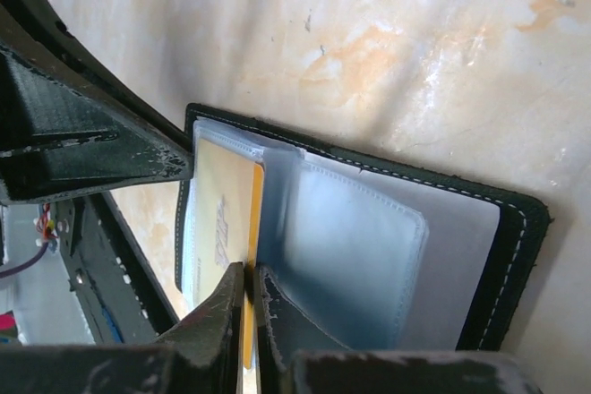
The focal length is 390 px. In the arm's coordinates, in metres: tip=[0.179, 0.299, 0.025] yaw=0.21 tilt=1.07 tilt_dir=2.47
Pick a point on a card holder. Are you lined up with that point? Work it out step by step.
Card holder: pixel (486, 252)
Where the gripper would land if lowered straight down: (277, 265)
Gap right in the picture ≈ 0.080 m
Gap up in the picture ≈ 0.020 m
Picture right, in the arm's axes = (cos(yaw), sin(yaw)) = (cos(0.21), sin(0.21)) = (0.978, 0.208)
Picture up, in the arm's axes = (-sin(yaw), cos(yaw)) = (-0.208, 0.978)
Move = gap right · picture right + gap up · picture up = 0.080 · (0.978, 0.208) + 0.020 · (-0.208, 0.978) = (0.074, 0.036) m
Goal = tip + move = (0.179, 0.299) + (0.074, 0.036) = (0.253, 0.335) m
Distance to move = √(0.074² + 0.036²) = 0.082 m
Lined up (within 0.02 m)? 0.082 ≥ 0.02, so no
